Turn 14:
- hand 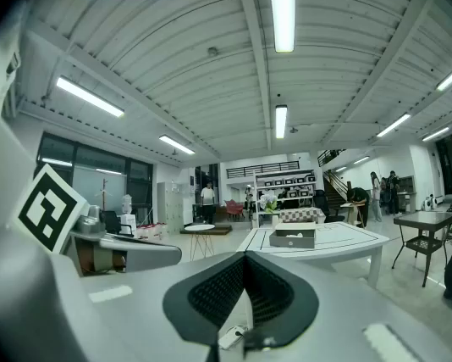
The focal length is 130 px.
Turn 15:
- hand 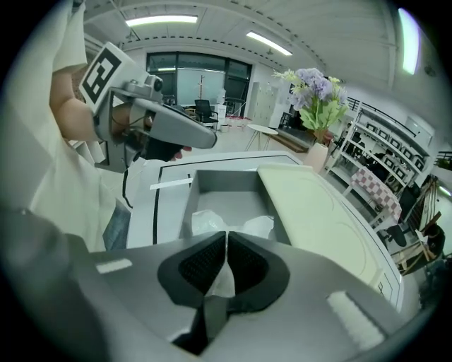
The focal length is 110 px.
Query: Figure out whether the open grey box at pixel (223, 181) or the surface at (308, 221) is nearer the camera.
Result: The surface at (308, 221)
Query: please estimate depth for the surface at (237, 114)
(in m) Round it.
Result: 3.9 metres
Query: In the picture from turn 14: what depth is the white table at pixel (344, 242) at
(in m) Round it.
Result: 0.4 metres
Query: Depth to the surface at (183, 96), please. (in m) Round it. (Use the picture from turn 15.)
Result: 2.6 metres
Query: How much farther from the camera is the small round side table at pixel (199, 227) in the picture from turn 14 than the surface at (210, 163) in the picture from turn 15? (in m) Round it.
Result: 1.6 metres
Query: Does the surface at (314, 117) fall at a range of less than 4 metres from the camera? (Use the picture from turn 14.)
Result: Yes
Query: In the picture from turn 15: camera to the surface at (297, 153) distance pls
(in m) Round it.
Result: 2.6 metres
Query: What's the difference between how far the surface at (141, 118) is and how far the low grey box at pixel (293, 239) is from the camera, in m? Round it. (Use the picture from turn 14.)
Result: 1.9 metres
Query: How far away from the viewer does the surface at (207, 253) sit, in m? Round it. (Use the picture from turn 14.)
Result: 2.3 metres
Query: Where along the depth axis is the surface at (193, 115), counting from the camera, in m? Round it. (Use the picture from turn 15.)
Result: 2.7 metres
